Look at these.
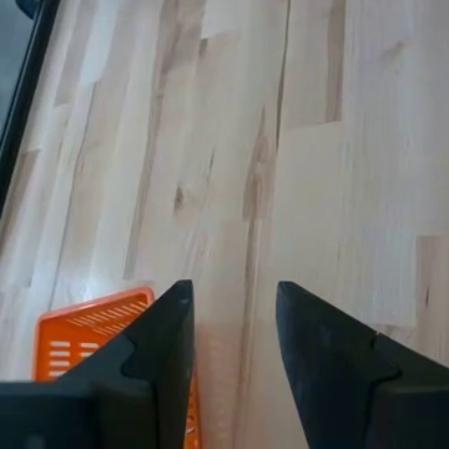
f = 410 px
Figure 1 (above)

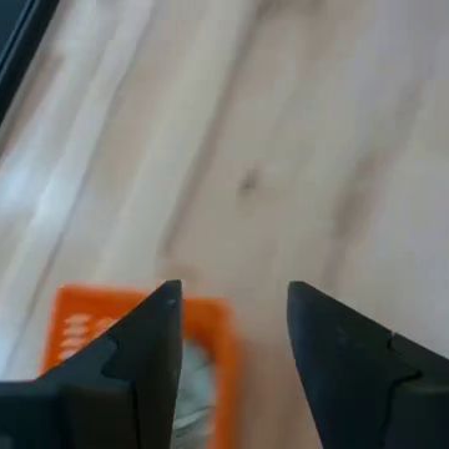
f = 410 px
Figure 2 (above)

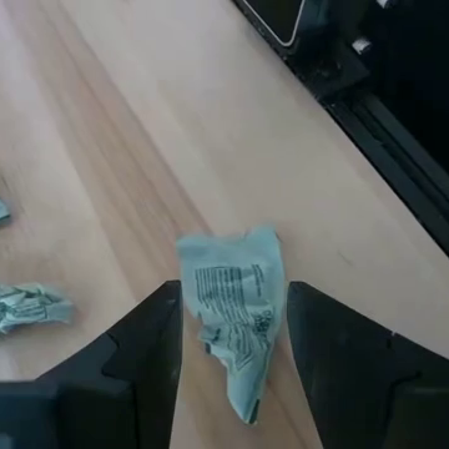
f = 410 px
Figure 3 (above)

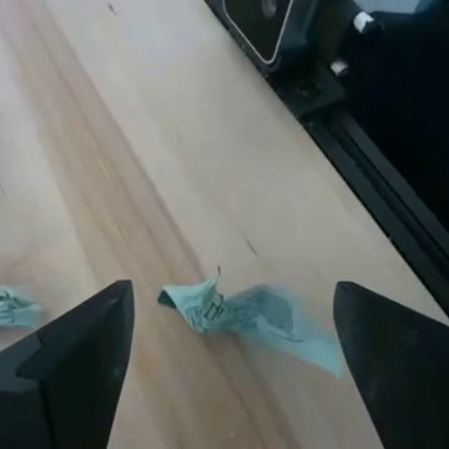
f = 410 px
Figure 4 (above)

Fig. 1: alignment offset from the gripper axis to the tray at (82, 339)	10.0 cm left / 13.1 cm down
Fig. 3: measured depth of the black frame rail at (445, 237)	13.6 cm
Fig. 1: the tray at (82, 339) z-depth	30.9 cm
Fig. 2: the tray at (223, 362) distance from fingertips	9.3 cm
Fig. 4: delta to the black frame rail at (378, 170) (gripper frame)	5.9 cm right / 2.3 cm up / 5.7 cm forward
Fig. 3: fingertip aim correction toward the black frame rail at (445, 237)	7.3 cm right / 0.6 cm up
